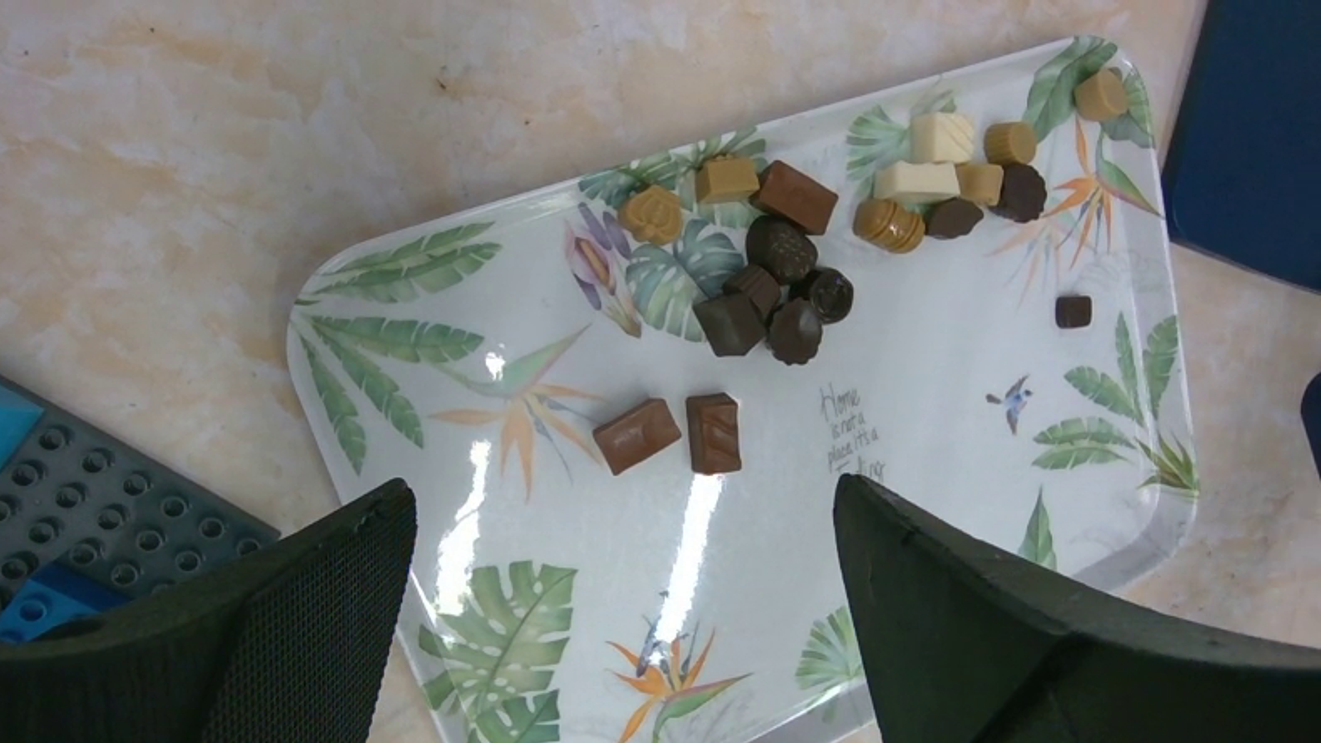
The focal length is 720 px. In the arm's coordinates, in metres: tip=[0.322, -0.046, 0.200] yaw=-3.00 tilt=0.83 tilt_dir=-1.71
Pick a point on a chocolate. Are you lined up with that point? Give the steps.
Chocolate: pixel (640, 433)
Going straight down, the gripper lands at: (507, 414)
Gap right in the picture ~ 0.055 m
Gap up in the picture ~ -0.008 m
Picture right, in the arm's axes = (cos(yaw), sin(yaw)) = (cos(-3.00), sin(-3.00)) = (-0.990, -0.141)
Picture up, in the arm's axes = (-sin(yaw), cos(yaw)) = (0.141, -0.990)
Move = gap right * picture right + gap up * picture up = 0.055 * (-0.990, -0.141) + (-0.008) * (0.141, -0.990) = (-0.056, 0.000) m
Target = tip + move = (0.322, -0.046) + (-0.056, 0.000) = (0.266, -0.046) m
Distance to move = sqrt((-0.056)**2 + 0.000**2) = 0.056 m
Lined up (within 0.02 m)? 0.056 >= 0.02, so no
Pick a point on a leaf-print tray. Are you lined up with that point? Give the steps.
Leaf-print tray: pixel (630, 626)
Going straight down, the gripper lands at: (507, 414)
Gap right in the picture ~ 0.058 m
Gap up in the picture ~ -0.104 m
Picture right, in the arm's axes = (cos(yaw), sin(yaw)) = (cos(-3.00), sin(-3.00)) = (-0.990, -0.141)
Picture up, in the arm's axes = (-sin(yaw), cos(yaw)) = (0.141, -0.990)
Move = gap right * picture right + gap up * picture up = 0.058 * (-0.990, -0.141) + (-0.104) * (0.141, -0.990) = (-0.072, 0.095) m
Target = tip + move = (0.322, -0.046) + (-0.072, 0.095) = (0.250, 0.049) m
Distance to move = sqrt((-0.072)**2 + 0.095**2) = 0.119 m
Lined up (within 0.02 m)? 0.119 >= 0.02, so no
